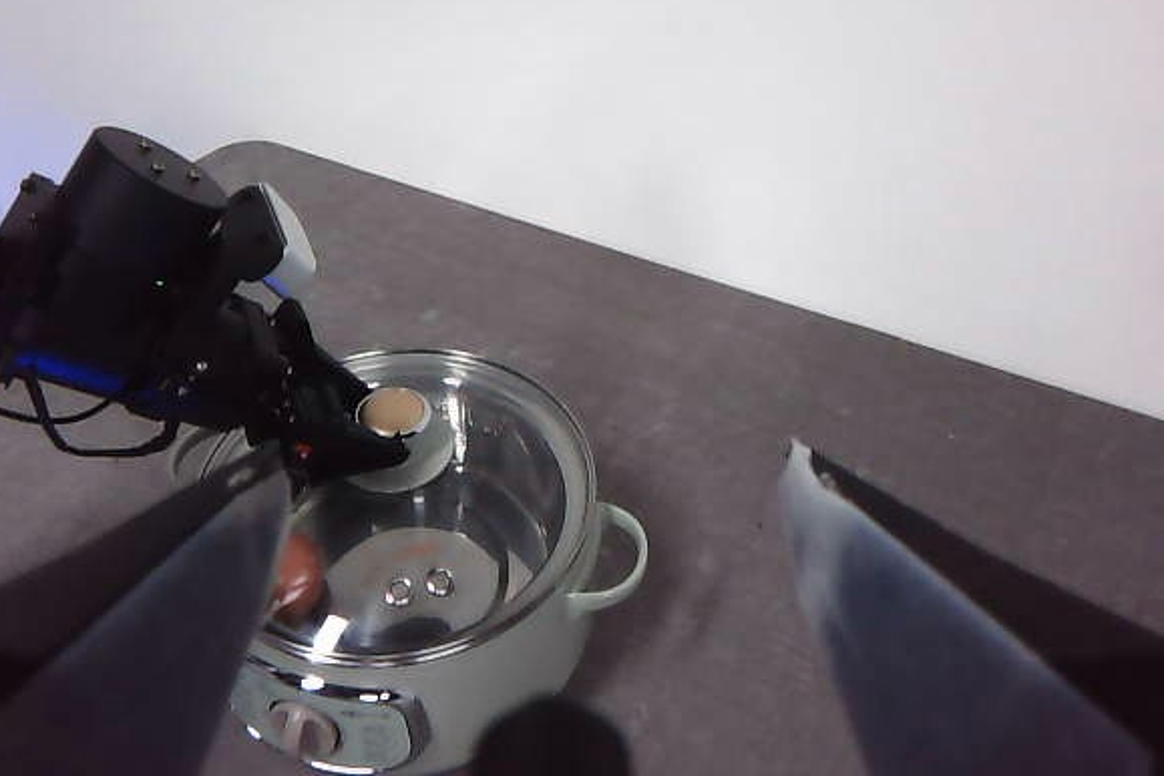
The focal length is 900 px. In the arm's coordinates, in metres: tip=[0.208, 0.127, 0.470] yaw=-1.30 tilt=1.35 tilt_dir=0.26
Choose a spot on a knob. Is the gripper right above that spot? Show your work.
Knob: at (304, 730)
Where the gripper would land: below the picture
Offset right in the picture ≈ -0.091 m
Offset up in the picture ≈ 0.164 m
Picture right, in the arm's axes = (cos(yaw), sin(yaw)) = (cos(-1.30), sin(-1.30)) = (0.267, -0.964)
Picture up, in the arm's axes = (-sin(yaw), cos(yaw)) = (0.964, 0.267)
Move = offset right * picture right + offset up * picture up = -0.091 * (0.267, -0.964) + 0.164 * (0.964, 0.267) = (0.134, 0.132) m
Goal = tip + move = (0.208, 0.127) + (0.134, 0.132) = (0.342, 0.259) m
Distance to move = sqrt(0.134^2 + 0.132^2) = 0.188 m
Lined up (within 0.02 m)? 0.188 >= 0.02, so no
